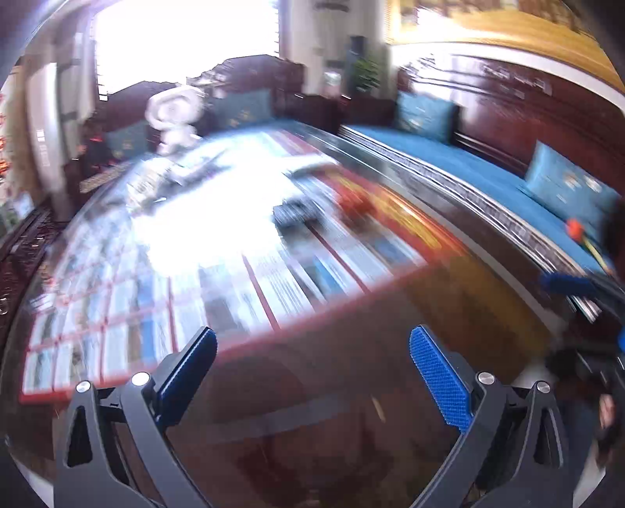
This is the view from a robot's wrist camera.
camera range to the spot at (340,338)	0.213 m
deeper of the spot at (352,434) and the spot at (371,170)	The spot at (371,170)
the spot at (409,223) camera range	0.362 m
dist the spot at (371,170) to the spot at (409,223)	0.253 m
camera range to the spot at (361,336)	0.213 m
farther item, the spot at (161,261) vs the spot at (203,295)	The spot at (161,261)
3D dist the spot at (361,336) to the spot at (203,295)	0.179 m
